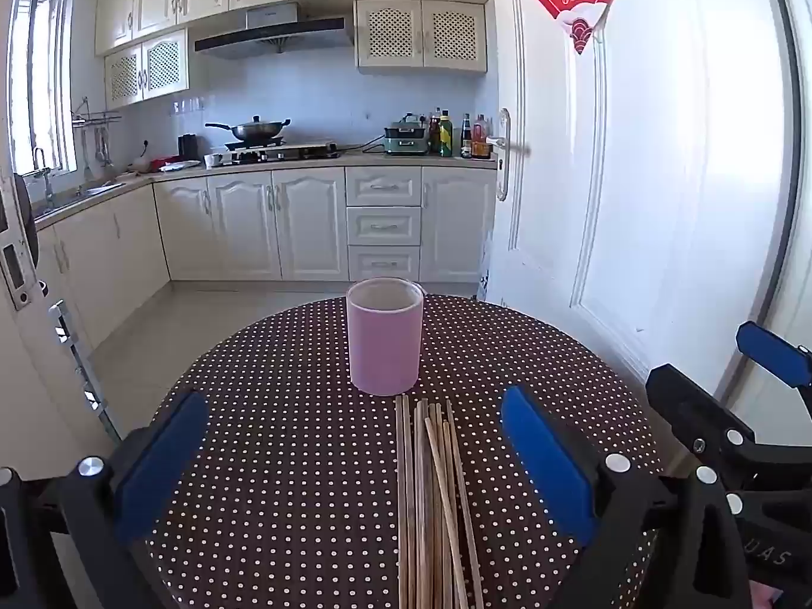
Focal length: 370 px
Operator: Before I go further, how long is the pink cup at pixel <387, 361>? Answer in meters.
Robot: 0.131 metres
Operator: I'm about to grab the pink cup at pixel <387, 361>. How wide is it? Answer in meters.
Robot: 0.076 metres
Operator: What depth would a depth sensor at the camera report for the tan chopstick at pixel <470, 536>? Answer in meters.
Robot: 0.224 metres
Operator: Between the tan chopstick at pixel <470, 536> and the pink cup at pixel <387, 361>, what's the distance? Answer in meters.
Robot: 0.199 metres
Operator: how far away is the pink cup at pixel <387, 361> from the camera in this shot
Answer in meters.
Robot: 0.380 metres
